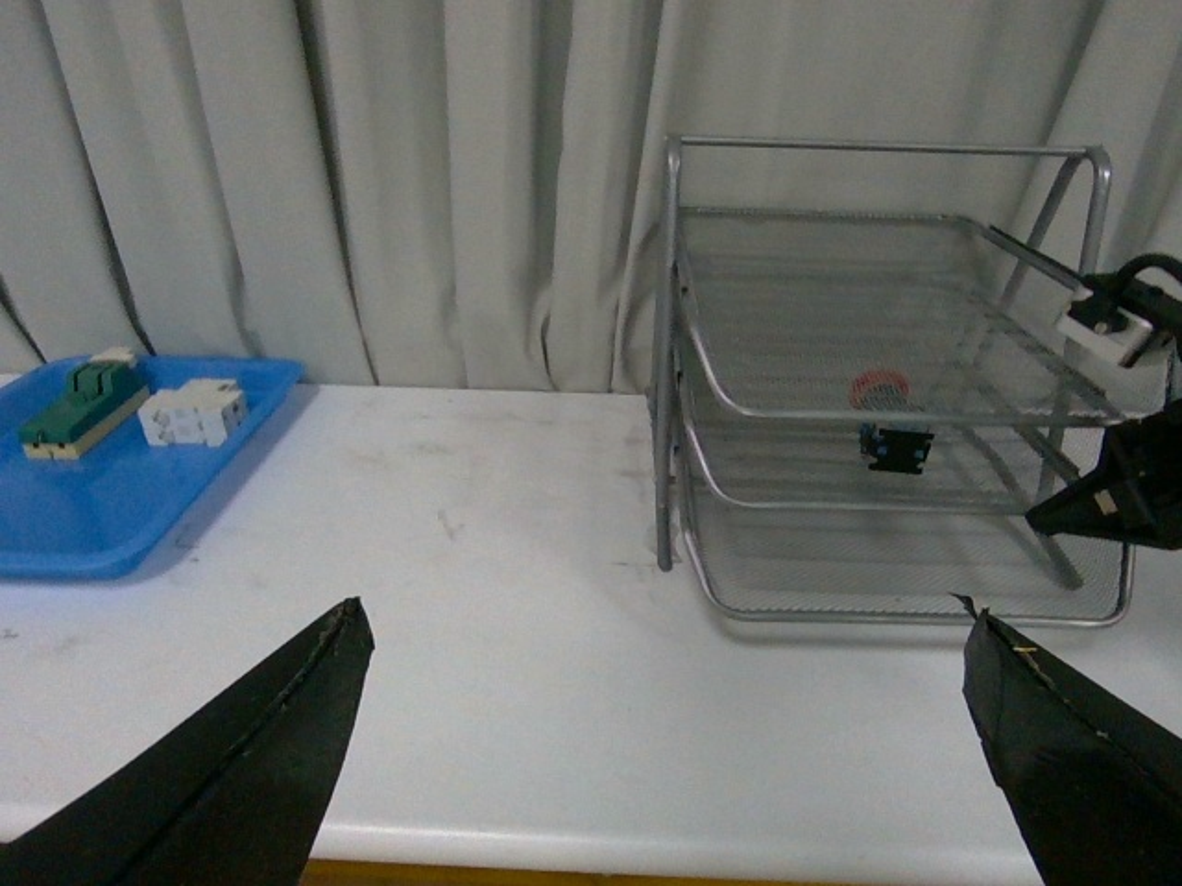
est. length of the green-and-white block (m): 0.125
the button compared to the green-and-white block, nearer: button
direct distance the green-and-white block near [78, 403]–the blue tray near [111, 499] (m): 0.139
the rack near [739, 277] to the button near [894, 443] straight line (m): 0.234
